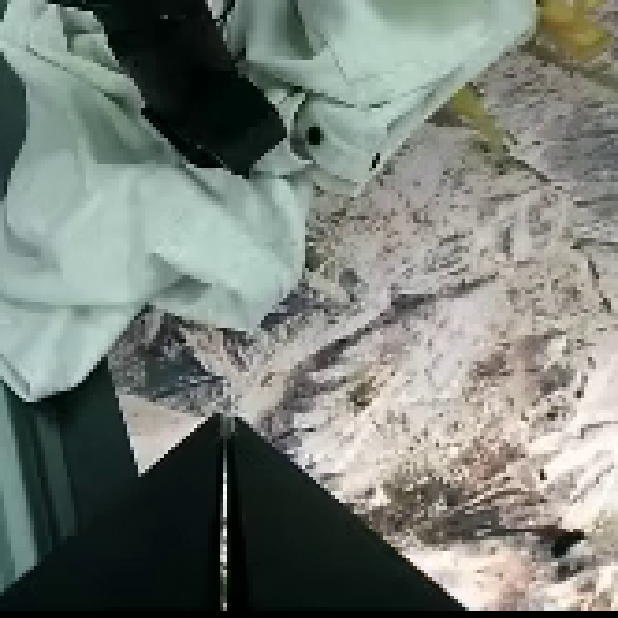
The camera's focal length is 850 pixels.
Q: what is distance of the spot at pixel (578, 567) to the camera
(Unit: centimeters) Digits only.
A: 41.4
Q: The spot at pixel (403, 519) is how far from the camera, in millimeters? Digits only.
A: 445
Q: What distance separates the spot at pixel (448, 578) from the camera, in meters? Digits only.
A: 0.422
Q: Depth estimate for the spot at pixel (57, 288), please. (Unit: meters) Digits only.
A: 0.538
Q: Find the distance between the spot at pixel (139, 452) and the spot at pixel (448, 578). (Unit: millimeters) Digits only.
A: 195
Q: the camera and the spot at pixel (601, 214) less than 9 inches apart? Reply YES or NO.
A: NO
